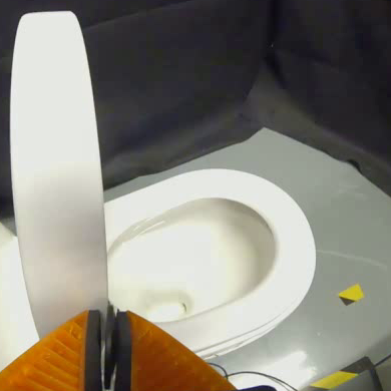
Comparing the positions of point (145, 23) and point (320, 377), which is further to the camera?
point (145, 23)

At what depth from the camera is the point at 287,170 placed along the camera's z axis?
110.0cm

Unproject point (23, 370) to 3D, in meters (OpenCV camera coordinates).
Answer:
(-0.050, 0.066, 0.081)

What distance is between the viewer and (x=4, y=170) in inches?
34.77

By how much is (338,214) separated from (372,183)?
0.226m

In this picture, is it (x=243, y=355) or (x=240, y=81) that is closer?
(x=243, y=355)

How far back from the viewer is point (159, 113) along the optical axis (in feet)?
3.372

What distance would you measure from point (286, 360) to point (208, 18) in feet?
3.468

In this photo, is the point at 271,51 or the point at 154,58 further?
the point at 271,51

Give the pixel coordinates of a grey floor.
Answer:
(388, 240)

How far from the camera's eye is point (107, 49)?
75.0 centimetres

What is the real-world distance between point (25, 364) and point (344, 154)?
1244 mm

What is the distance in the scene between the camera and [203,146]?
121.6cm

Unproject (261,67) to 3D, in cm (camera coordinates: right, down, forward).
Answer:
(26.8, -52.5, 111.8)

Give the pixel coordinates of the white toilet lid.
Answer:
[55, 159]

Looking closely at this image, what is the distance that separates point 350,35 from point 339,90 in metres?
0.235

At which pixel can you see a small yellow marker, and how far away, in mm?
(352, 293), 808 mm

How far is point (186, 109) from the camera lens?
107.8 cm

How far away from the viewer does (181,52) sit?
88.0 cm

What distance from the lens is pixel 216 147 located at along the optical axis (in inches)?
47.84
